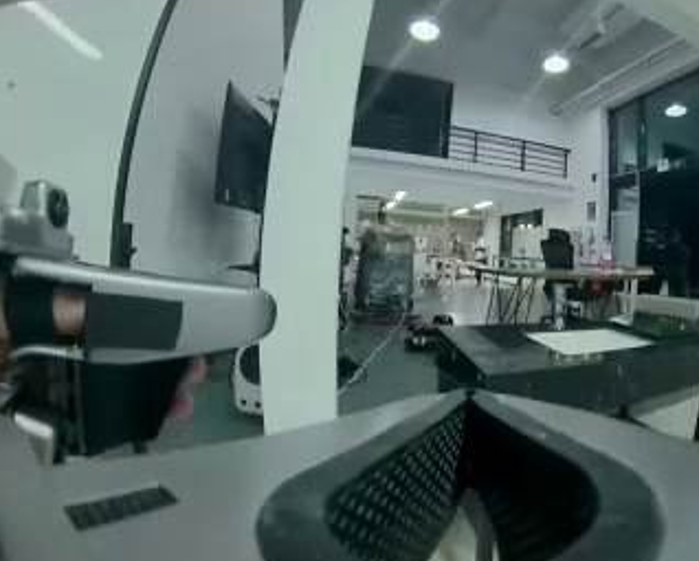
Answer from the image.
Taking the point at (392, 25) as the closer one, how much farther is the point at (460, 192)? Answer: 1.20 metres
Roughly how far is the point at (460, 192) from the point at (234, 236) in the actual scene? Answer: 4.38 metres
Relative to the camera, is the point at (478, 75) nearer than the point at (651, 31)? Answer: no
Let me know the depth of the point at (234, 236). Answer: 2.96 metres
